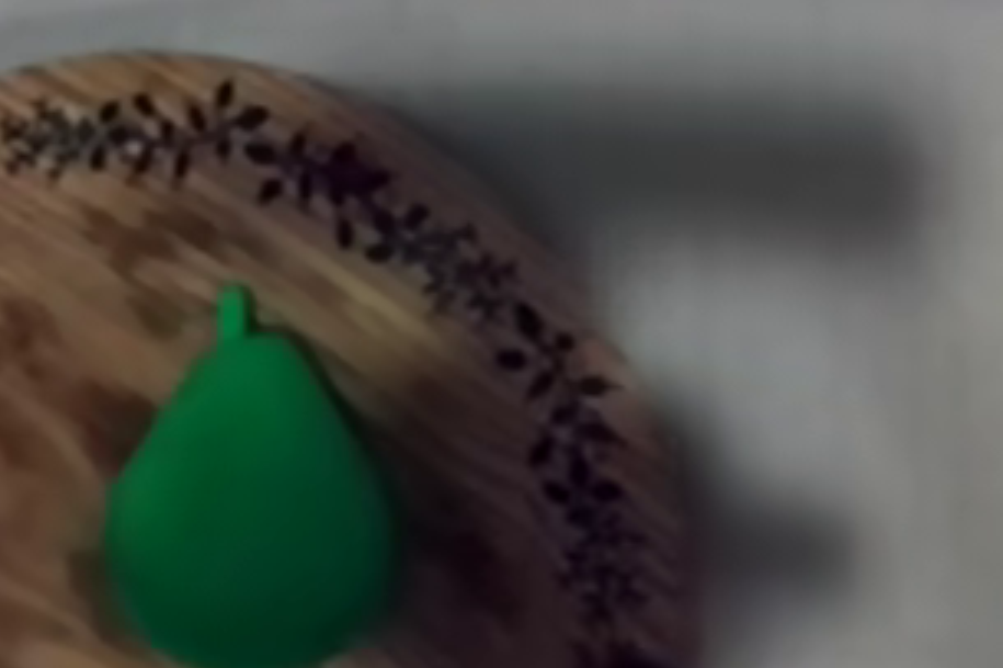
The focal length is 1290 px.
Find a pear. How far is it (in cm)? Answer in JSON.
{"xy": [251, 547], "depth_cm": 27.2}
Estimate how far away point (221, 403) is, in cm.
28.0
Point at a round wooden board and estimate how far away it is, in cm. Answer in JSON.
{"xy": [27, 231], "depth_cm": 33.2}
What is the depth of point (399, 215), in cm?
30.1
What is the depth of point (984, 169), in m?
0.275
